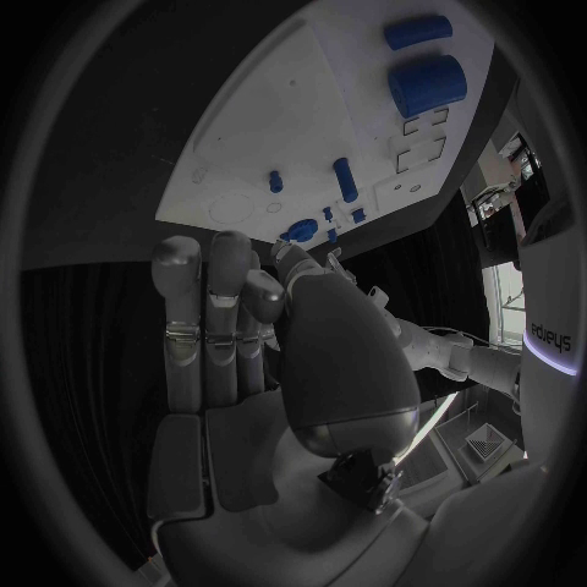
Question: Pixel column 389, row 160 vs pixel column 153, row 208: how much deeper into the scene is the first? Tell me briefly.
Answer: With pixel column 153, row 208 set to zero depth, pixel column 389, row 160 sits at 2.6 cm.

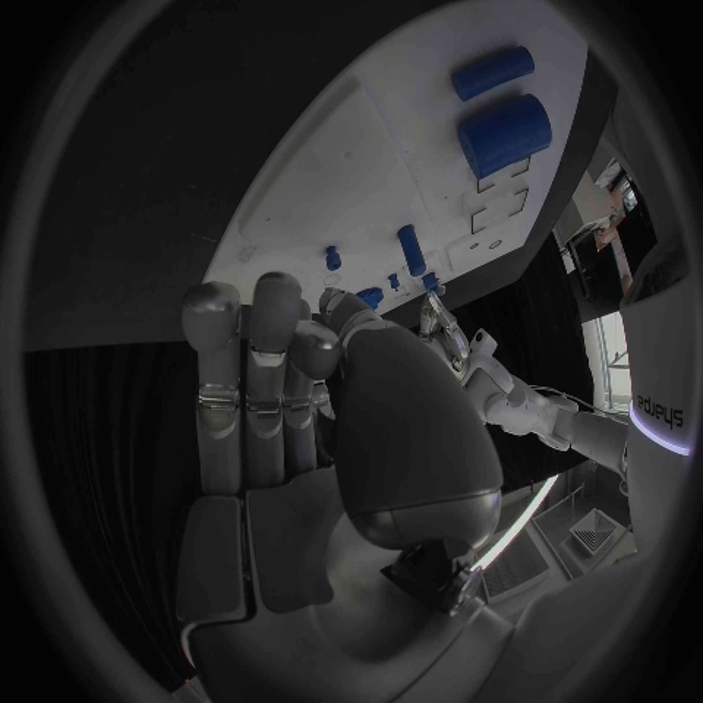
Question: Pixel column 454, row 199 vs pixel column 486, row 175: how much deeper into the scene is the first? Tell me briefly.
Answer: With pixel column 486, row 175 set to zero depth, pixel column 454, row 199 sits at 6.6 cm.

